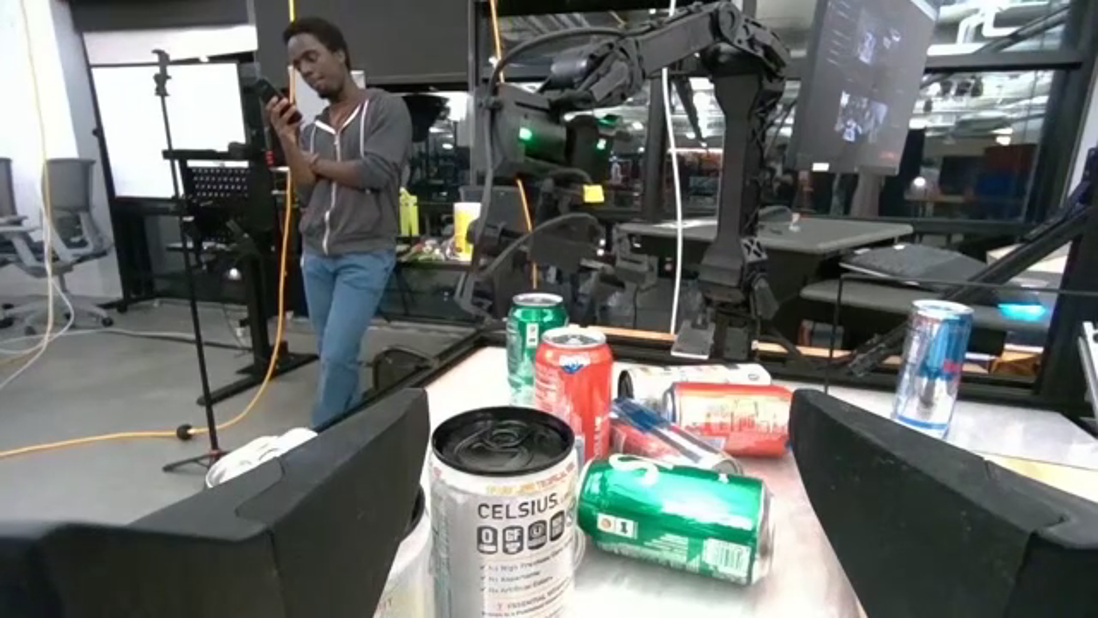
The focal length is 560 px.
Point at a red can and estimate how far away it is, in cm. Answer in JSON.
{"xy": [573, 359], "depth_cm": 42.4}
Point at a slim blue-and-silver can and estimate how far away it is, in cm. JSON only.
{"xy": [939, 325], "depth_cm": 53.9}
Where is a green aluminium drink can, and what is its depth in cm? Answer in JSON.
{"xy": [536, 316], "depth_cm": 51.2}
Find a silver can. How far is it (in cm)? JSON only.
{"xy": [501, 447], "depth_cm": 22.2}
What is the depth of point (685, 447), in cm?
43.0
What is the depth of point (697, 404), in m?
0.49
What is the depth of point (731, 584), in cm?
35.6
